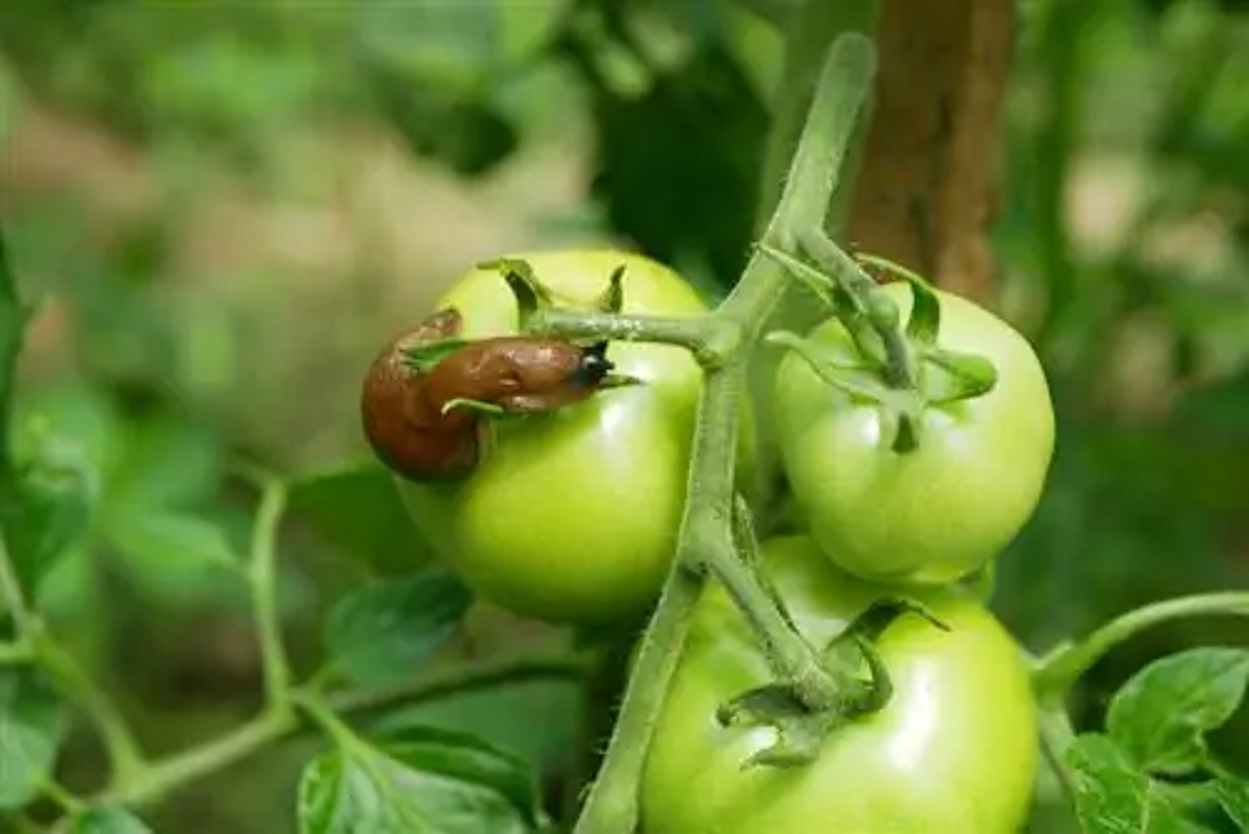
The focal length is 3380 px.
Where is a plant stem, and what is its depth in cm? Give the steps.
Location: (343, 705)
Endpoints: (93, 800), (578, 660)
Apparent size = √((578 − 93)² + (800 − 660)²) = 505 px
Physical size ≈ 9.6 cm
Depth = focal length × physical size ÷ apparent size = 3380 × 9.6 ÷ 505 = 64.3 cm
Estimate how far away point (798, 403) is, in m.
0.533
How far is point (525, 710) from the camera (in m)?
0.845
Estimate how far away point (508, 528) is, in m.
0.549
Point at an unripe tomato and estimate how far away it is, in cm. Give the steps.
Location: (575, 460)
Endpoints: (540, 615), (620, 255)
Apparent size = √((620 − 540)² + (615 − 255)²) = 369 px
Physical size ≈ 6.0 cm
Depth = focal length × physical size ÷ apparent size = 3380 × 6.0 ÷ 369 = 55.0 cm
